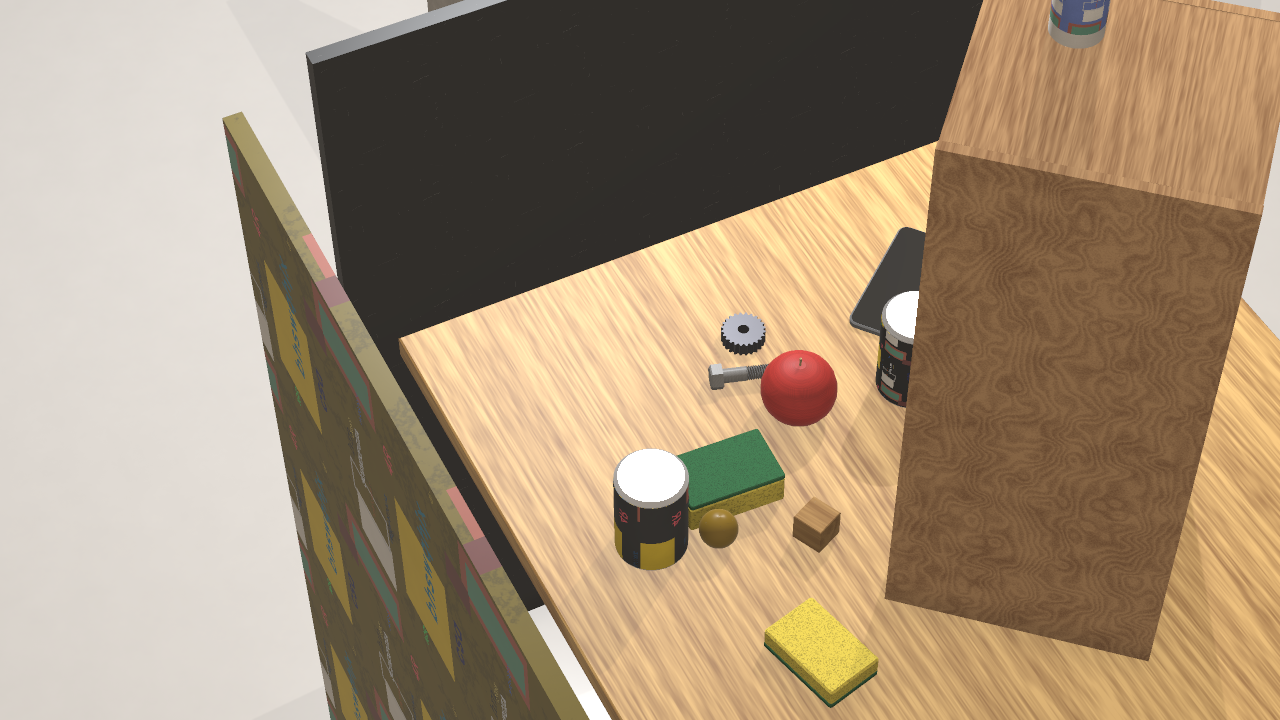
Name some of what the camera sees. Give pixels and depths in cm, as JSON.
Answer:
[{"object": "sponge", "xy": [821, 652], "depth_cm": 244.6}, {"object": "bolt", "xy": [733, 374], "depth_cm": 268.6}]

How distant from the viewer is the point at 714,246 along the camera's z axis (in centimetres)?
283.4

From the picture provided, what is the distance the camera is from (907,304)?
2627mm

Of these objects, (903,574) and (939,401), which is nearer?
(939,401)

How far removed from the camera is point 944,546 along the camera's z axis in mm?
2429

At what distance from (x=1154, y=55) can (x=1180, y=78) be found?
0.033 m

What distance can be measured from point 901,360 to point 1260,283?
1444 millimetres

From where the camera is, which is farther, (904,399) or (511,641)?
(904,399)

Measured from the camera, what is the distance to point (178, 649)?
3.464 metres

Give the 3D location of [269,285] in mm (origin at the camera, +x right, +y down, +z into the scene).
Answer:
(-365, -73, 2509)

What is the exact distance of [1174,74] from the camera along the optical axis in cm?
210.6

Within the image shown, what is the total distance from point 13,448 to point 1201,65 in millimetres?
2128

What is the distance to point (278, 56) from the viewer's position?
166.95 inches

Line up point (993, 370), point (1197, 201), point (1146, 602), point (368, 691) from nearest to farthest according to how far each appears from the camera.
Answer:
point (1197, 201)
point (993, 370)
point (1146, 602)
point (368, 691)

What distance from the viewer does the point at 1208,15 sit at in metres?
2.154

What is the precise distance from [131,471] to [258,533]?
0.735 ft

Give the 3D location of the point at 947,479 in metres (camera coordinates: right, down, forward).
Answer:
(0.284, 0.110, 2.353)

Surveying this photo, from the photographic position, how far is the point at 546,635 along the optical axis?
3.475 metres
